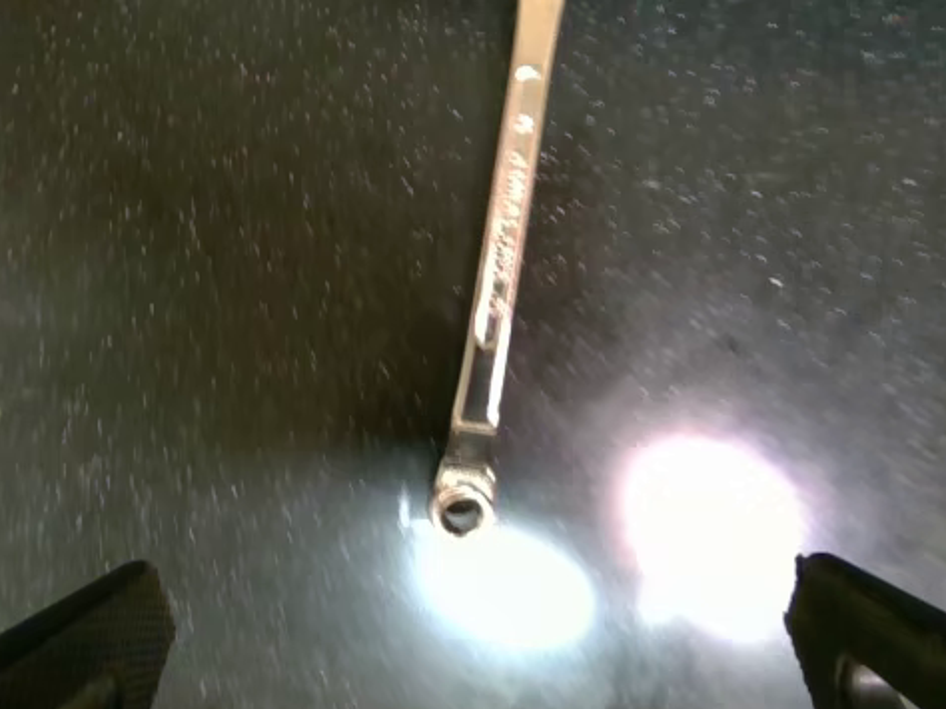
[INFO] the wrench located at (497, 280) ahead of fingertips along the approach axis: 113 mm
